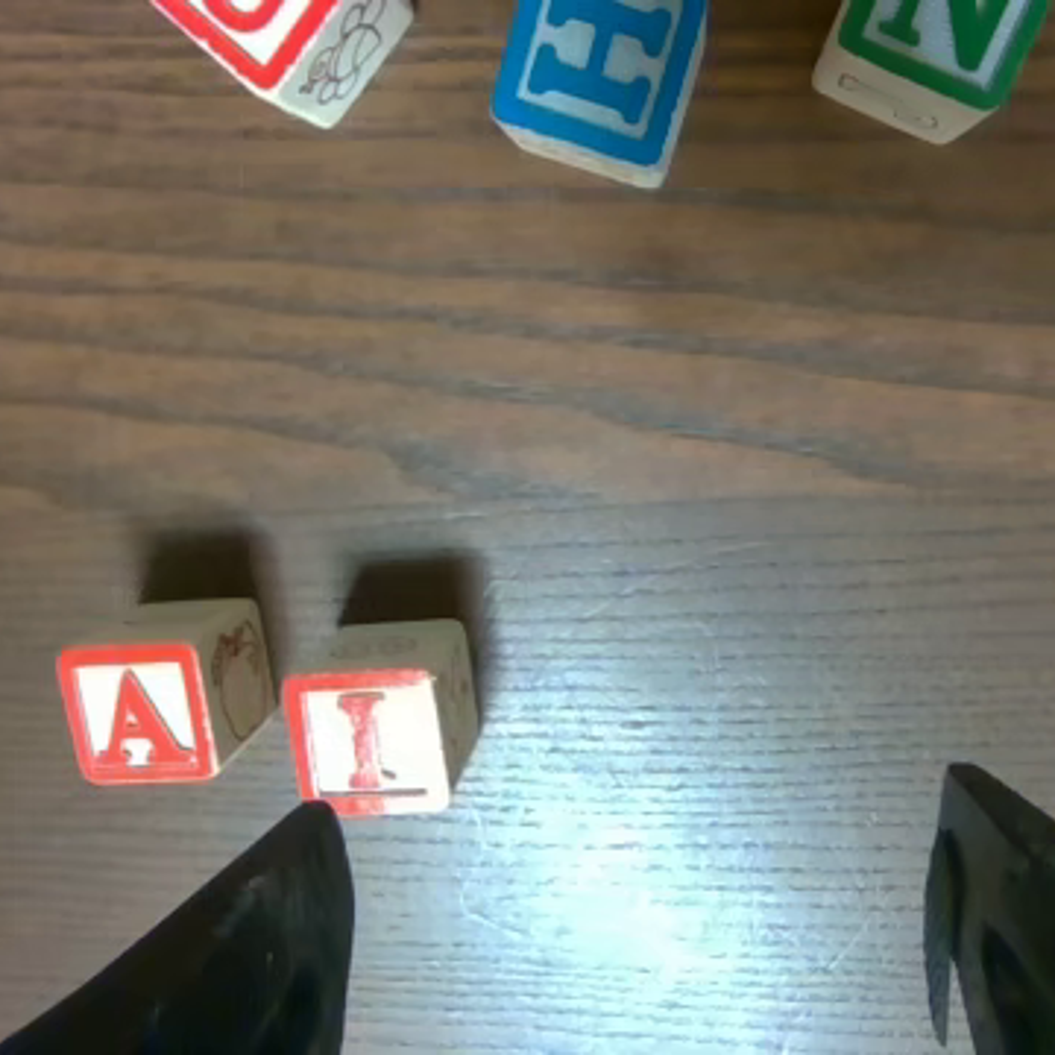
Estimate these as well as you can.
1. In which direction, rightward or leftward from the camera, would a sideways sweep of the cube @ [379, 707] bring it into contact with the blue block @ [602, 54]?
Rightward
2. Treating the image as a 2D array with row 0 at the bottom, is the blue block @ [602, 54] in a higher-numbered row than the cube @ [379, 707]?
Yes
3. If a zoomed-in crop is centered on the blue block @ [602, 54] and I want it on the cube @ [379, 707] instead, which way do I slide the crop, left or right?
Left
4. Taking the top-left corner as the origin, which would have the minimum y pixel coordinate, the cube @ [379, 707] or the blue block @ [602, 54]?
The blue block
